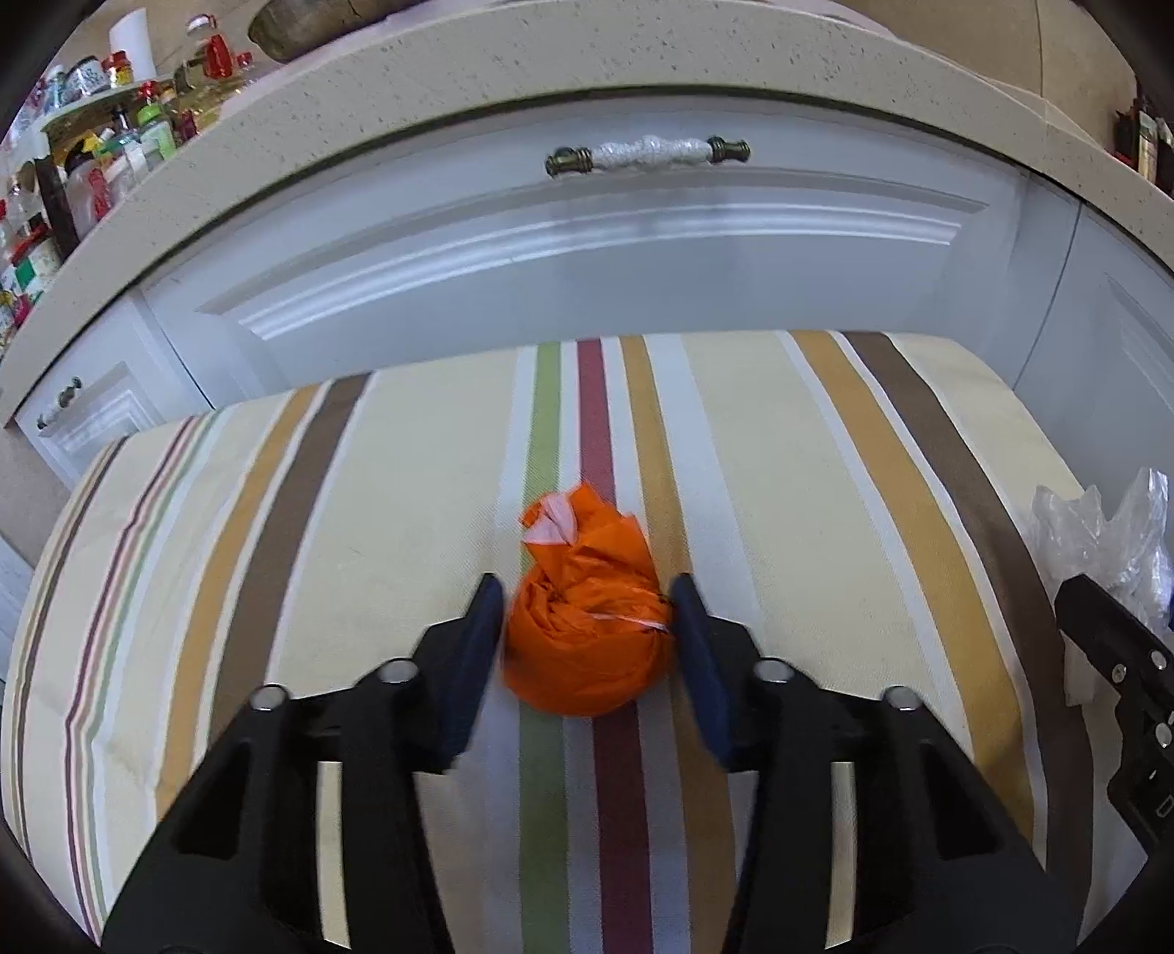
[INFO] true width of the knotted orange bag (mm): 37
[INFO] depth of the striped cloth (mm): 144
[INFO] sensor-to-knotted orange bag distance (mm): 96
